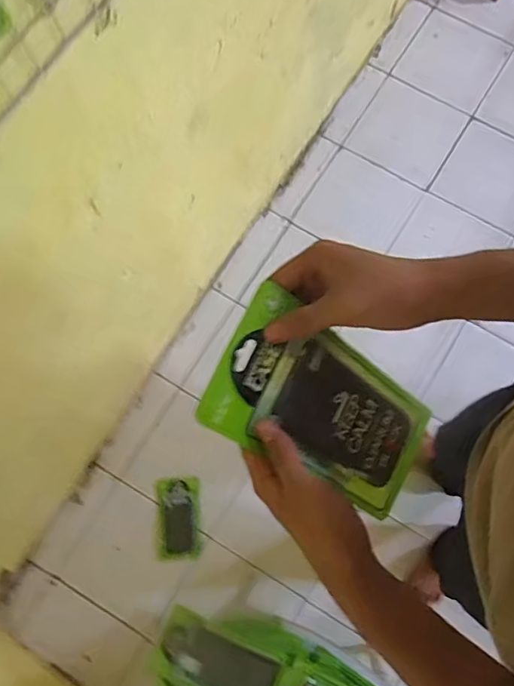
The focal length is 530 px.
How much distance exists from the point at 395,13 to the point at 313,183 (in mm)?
628

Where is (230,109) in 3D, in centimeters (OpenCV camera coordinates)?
(-4.9, -47.9, 119.1)

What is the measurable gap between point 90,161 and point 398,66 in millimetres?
1178

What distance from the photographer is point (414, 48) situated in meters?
1.729

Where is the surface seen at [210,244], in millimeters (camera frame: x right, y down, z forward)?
(-111, -241, 1408)

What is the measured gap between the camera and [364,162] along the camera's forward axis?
1.648 metres

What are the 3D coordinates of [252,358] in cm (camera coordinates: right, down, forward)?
(-0.2, 1.3, 38.1)

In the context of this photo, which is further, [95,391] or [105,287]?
[95,391]

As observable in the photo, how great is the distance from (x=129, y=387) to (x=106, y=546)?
42.2 cm

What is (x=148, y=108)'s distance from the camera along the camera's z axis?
0.993 metres

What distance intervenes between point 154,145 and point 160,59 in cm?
14.0

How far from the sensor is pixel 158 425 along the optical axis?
148.7 centimetres

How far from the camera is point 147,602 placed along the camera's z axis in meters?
1.322

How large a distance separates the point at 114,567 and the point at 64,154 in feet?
3.253

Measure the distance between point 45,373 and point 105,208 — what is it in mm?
381

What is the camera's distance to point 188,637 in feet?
2.681

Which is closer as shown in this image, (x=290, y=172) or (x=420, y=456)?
(x=420, y=456)

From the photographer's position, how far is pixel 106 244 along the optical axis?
111.3 centimetres

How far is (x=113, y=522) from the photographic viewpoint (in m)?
1.414

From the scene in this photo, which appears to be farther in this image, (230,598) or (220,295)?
(220,295)

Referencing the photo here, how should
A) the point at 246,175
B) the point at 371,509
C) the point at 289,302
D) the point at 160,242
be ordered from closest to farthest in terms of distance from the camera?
the point at 289,302 < the point at 371,509 < the point at 160,242 < the point at 246,175

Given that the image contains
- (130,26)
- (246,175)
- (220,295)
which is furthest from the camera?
(220,295)

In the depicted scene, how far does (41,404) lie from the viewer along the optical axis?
1.219 meters
